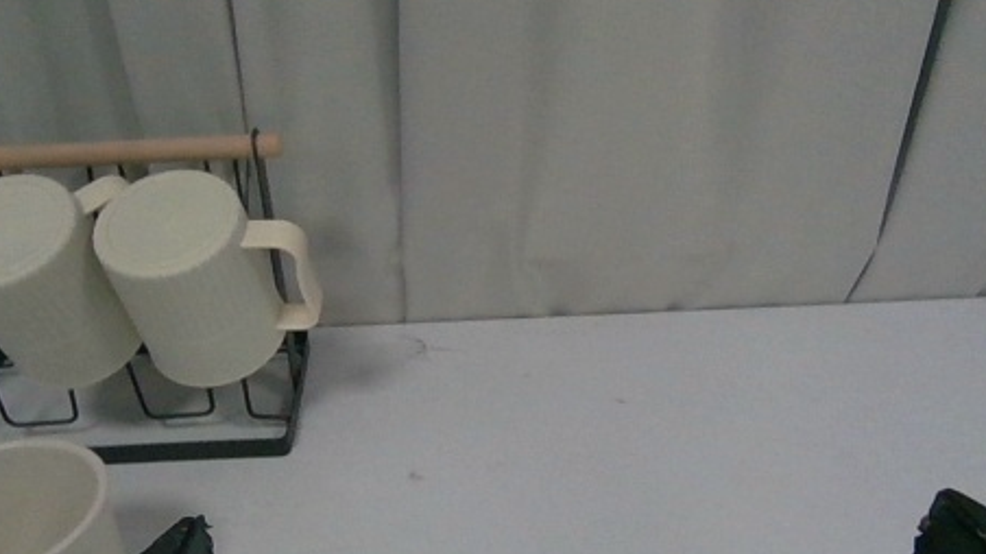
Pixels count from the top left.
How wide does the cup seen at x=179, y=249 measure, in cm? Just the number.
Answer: 9.4
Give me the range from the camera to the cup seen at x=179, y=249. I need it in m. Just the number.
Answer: 0.425
